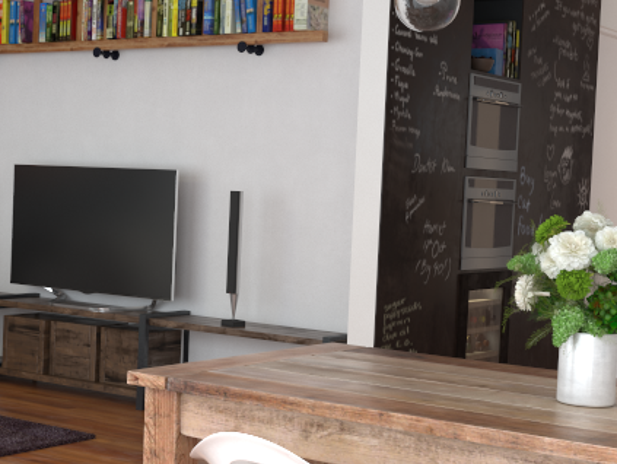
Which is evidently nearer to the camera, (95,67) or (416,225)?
(416,225)

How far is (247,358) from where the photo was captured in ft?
11.6

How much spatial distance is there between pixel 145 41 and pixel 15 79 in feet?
3.86

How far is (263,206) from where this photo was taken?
677cm

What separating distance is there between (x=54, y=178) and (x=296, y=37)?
1766 mm

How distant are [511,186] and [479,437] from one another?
4312 mm

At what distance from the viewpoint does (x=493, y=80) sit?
260 inches

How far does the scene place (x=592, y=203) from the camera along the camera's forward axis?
812cm

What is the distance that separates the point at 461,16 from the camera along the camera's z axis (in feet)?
20.6

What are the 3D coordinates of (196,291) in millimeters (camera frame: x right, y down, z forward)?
(-612, 322, 7013)

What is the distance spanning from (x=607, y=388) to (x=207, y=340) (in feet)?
13.7

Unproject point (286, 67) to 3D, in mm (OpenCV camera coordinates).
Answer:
(-115, -845, 6684)

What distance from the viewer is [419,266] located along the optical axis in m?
6.08

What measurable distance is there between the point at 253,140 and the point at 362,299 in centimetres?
137

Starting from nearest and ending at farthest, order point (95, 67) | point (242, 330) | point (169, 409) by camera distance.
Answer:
point (169, 409)
point (242, 330)
point (95, 67)

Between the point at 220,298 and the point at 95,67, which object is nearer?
the point at 220,298

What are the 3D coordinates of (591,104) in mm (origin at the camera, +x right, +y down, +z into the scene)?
(1657, -749, 7742)

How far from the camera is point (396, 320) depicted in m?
5.93

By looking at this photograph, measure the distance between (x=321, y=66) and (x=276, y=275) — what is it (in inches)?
43.2

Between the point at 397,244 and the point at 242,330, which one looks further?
the point at 242,330

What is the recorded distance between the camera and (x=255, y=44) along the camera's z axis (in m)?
6.63

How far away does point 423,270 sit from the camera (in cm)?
612

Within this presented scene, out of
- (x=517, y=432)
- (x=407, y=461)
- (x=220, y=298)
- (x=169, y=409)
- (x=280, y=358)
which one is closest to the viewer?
(x=517, y=432)
